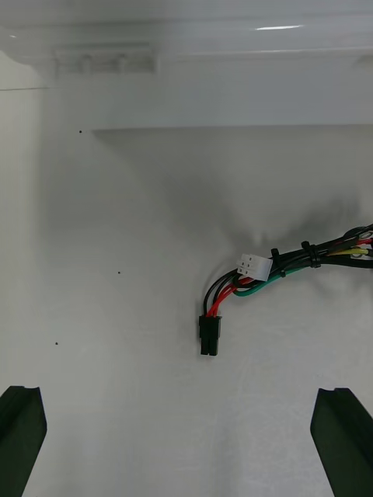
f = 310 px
estimated depth of the small black plug at [209, 331]: 20.3 cm
the small black plug at [209, 331] major axis length: 2.5 cm
the white connector major axis length: 2.2 cm
grip width for the small black plug at [209, 331]: 1.3 cm
the white connector grasp width: 1.4 cm
